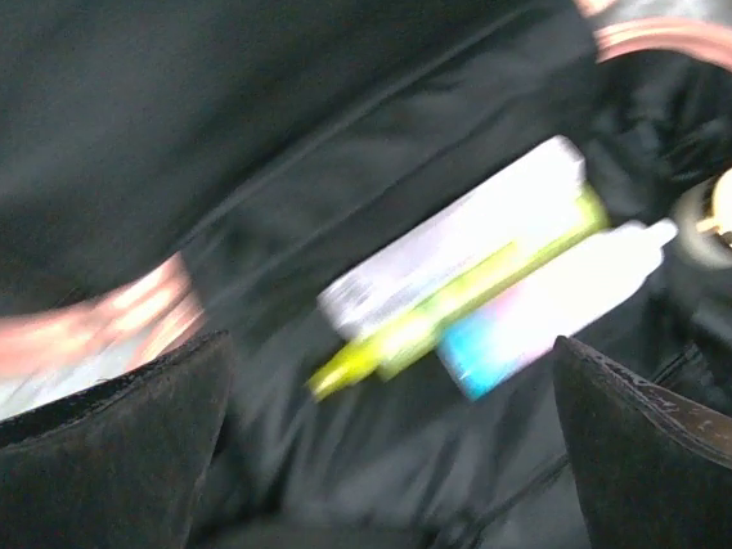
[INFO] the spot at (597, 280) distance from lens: 12.5 in
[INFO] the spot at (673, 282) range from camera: 13.2 in
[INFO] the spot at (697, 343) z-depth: 13.2 in
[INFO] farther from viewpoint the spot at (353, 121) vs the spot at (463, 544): The spot at (463, 544)
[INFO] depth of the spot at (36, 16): 7.0 in
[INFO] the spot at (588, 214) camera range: 13.4 in
